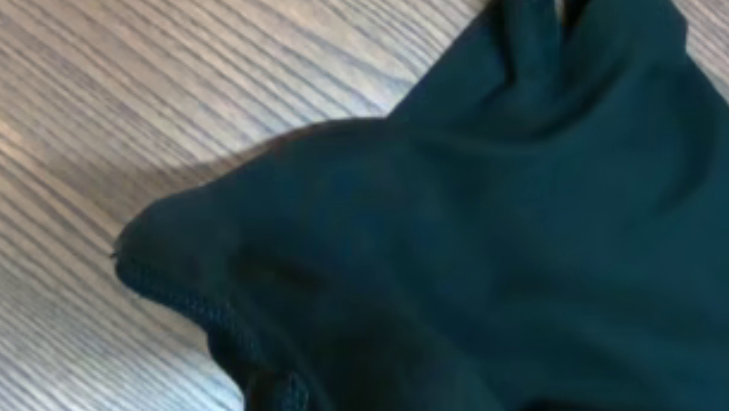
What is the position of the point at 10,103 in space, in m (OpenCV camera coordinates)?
(-0.142, -0.041, 0.299)

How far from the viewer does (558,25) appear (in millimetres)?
346

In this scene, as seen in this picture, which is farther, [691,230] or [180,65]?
[691,230]

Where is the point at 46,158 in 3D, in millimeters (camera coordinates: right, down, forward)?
(-129, -19, 302)

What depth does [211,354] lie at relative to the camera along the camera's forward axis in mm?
315

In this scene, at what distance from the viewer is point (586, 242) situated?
0.343 m

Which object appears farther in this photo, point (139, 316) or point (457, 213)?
point (457, 213)

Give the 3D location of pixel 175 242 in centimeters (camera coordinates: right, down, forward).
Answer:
(-7.7, 1.5, 30.8)

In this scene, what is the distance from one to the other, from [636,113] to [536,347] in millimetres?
109

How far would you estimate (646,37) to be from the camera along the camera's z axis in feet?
1.150

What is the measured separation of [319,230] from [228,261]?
0.039 m

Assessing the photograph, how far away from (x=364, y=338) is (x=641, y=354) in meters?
0.124

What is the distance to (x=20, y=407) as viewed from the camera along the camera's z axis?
0.298 m

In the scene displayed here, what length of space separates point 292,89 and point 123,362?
0.434ft

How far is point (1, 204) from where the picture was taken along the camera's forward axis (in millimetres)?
298

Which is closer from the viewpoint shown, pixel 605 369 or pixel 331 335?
pixel 331 335

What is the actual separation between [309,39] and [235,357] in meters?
0.136

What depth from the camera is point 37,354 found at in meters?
0.300

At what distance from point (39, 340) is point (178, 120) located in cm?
10.6

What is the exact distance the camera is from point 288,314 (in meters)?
0.311

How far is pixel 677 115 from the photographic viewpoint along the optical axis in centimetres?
35.3
